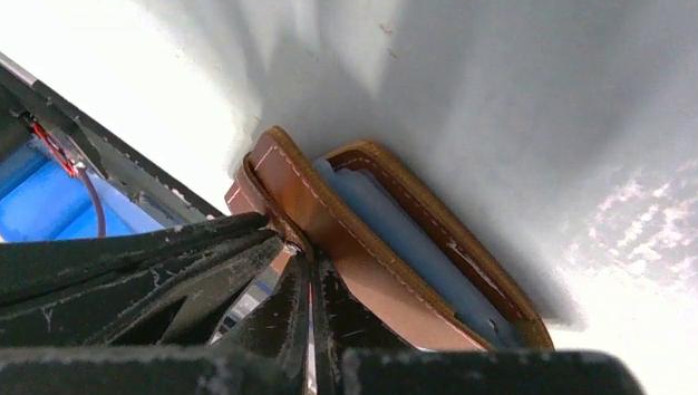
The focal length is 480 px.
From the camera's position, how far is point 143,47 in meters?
0.146

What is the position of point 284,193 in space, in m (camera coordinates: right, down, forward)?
(-0.017, -0.001, 0.123)

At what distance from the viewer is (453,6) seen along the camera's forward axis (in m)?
0.067

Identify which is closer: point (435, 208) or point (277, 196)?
point (435, 208)

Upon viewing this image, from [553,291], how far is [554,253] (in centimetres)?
1.5

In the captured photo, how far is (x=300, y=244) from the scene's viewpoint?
13.3cm

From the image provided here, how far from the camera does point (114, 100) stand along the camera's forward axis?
0.708 feet

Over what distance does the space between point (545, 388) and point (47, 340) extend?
0.289 feet

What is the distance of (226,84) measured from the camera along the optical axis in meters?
0.129

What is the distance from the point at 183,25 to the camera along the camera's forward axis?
11.8 centimetres

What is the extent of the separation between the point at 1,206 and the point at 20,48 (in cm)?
40.5

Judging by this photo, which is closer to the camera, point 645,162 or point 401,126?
point 645,162

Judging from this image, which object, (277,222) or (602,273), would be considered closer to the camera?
(602,273)

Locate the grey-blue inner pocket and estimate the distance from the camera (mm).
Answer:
(407,233), 110 mm

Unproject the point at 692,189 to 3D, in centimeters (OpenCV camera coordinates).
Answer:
(4.5, -0.1, 6.5)

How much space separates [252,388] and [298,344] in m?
0.047

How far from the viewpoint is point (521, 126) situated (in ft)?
0.247

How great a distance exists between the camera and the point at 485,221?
3.98 inches
